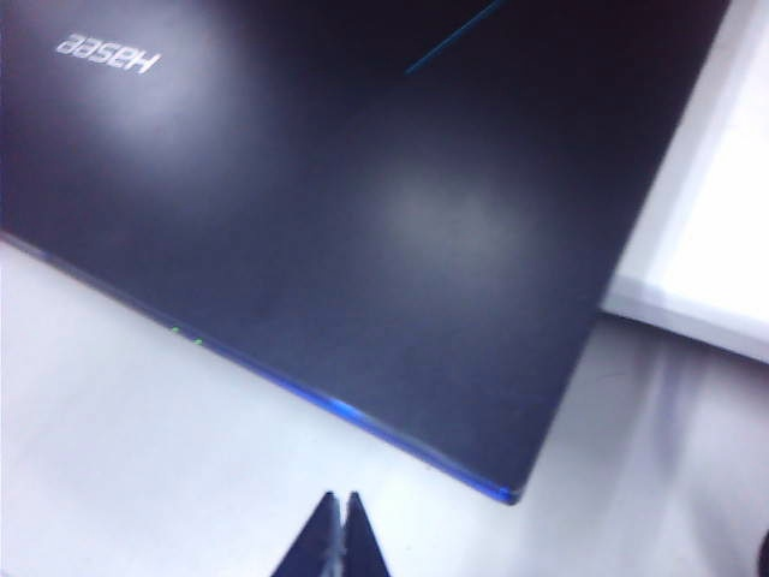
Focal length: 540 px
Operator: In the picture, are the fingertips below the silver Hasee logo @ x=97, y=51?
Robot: yes
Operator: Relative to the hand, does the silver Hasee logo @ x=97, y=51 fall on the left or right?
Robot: left
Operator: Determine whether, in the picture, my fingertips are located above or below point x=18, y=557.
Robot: above
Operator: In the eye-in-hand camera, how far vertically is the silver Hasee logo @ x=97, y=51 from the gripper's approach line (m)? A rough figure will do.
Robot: up by 0.05
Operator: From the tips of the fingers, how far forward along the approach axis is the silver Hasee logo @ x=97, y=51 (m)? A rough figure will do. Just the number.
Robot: 0.15
